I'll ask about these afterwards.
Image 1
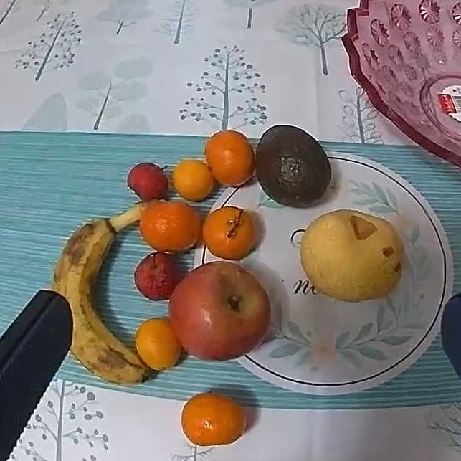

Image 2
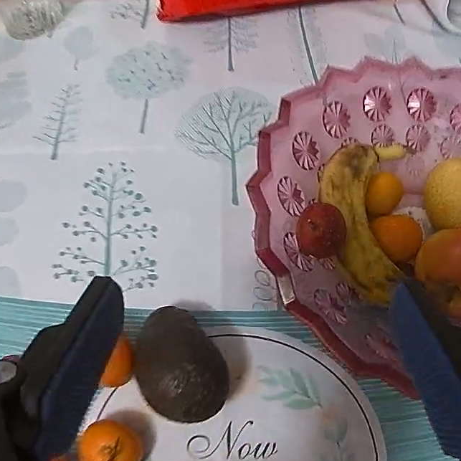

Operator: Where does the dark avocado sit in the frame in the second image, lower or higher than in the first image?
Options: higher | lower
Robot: lower
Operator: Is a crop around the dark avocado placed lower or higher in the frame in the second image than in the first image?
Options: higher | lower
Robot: lower
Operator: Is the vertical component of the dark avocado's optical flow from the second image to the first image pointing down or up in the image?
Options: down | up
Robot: up
